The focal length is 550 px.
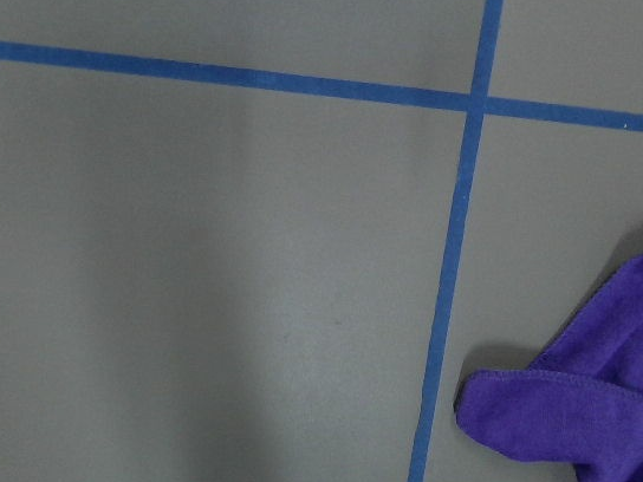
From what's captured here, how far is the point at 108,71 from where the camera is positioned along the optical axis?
0.998 feet

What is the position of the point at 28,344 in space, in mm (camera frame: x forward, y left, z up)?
(331, 180, -64)

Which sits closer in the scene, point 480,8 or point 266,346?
point 480,8

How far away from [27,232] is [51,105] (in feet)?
0.248

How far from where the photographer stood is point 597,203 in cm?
32.7

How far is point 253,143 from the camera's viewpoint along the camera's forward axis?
0.314 m

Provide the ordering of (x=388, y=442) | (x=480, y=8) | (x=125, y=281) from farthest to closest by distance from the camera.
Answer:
(x=388, y=442), (x=125, y=281), (x=480, y=8)

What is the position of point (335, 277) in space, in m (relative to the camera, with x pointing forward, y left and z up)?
(0.329, -0.008, -0.022)

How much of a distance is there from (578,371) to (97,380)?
295mm

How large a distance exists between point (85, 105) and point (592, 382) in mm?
338

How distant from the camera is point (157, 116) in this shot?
0.309 m

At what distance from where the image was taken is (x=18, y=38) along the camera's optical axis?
0.300 metres

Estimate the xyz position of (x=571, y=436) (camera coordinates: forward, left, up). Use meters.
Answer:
(0.329, -0.149, -0.117)

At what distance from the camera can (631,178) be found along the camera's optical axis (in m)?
0.325

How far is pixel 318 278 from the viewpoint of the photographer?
32.9cm

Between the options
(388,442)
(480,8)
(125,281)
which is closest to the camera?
(480,8)

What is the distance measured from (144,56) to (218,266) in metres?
0.126

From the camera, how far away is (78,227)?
31.9cm

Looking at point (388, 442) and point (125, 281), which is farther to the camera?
point (388, 442)

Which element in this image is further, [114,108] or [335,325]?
[335,325]

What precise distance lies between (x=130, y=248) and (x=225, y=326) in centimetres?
7.3

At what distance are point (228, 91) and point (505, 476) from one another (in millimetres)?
299

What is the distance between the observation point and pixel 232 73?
306mm
